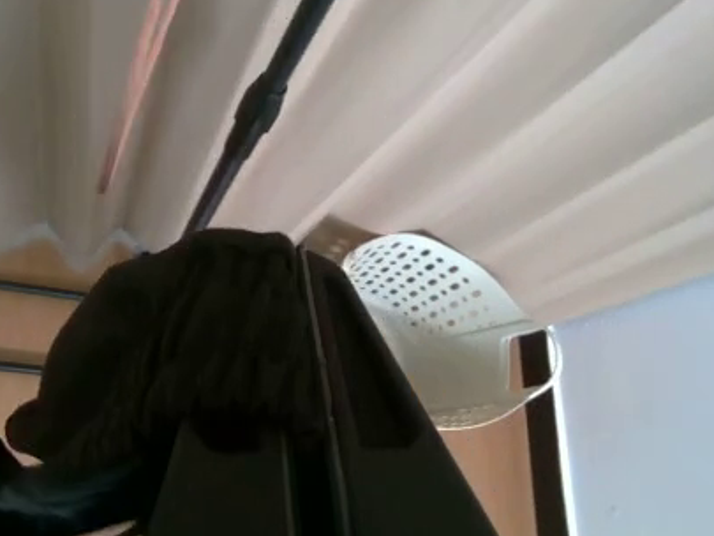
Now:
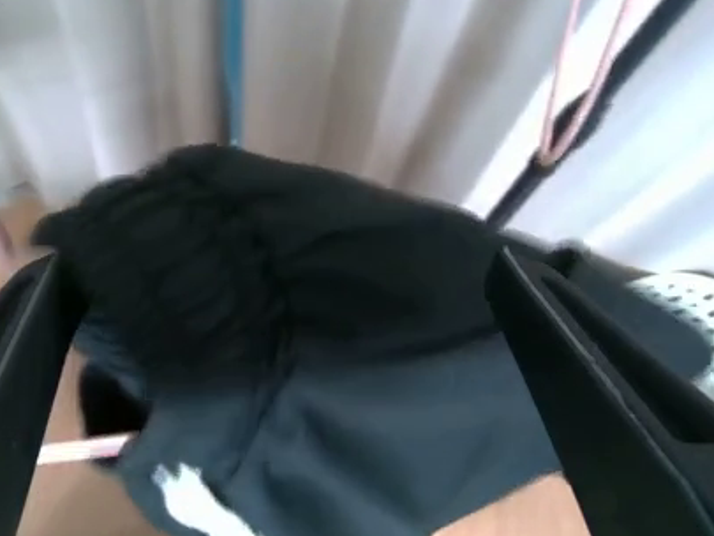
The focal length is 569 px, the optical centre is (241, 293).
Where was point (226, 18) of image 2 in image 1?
out of view
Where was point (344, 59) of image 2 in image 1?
[46, 6]
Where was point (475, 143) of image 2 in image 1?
[202, 110]
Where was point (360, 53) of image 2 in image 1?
[61, 2]
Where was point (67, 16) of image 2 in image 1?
out of view
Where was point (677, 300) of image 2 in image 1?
[402, 256]
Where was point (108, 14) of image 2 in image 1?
out of view
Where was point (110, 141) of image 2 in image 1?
out of view
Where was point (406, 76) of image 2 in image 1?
[115, 33]
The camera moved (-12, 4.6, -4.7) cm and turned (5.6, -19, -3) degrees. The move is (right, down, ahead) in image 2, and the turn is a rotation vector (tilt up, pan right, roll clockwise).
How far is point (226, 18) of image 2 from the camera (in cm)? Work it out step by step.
In image 1: out of view, so can't triangulate
Depth by eye ≈ 72.0 cm
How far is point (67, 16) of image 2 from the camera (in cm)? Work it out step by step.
In image 1: out of view, so can't triangulate
Depth by eye ≈ 73.8 cm
